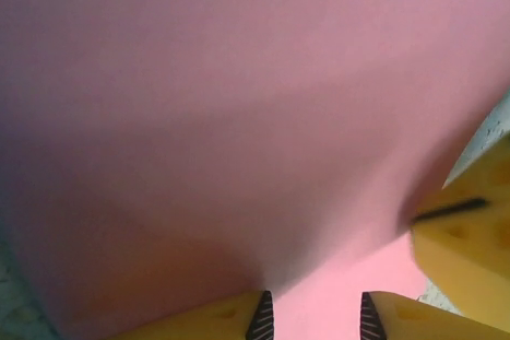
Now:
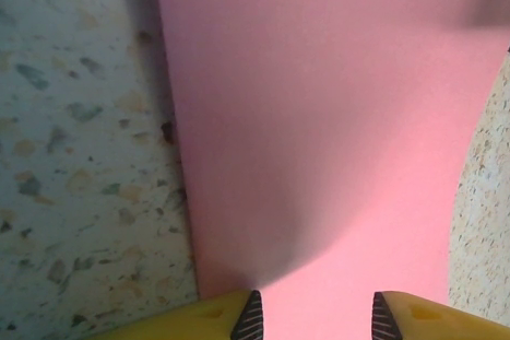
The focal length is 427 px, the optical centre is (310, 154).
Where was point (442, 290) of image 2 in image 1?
hidden
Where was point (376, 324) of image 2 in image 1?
on the gripper
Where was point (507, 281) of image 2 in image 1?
out of view
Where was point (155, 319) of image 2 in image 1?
on the gripper
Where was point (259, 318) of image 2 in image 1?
on the gripper
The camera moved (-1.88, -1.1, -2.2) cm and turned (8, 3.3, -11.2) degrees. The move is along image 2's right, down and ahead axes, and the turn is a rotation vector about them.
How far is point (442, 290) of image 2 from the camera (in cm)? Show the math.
Match in image 1: hidden, so can't triangulate
Depth by eye ≈ 16.6 cm
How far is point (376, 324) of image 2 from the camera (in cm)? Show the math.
Match in image 1: it moves with the camera, so can't triangulate
Depth by eye ≈ 8.8 cm
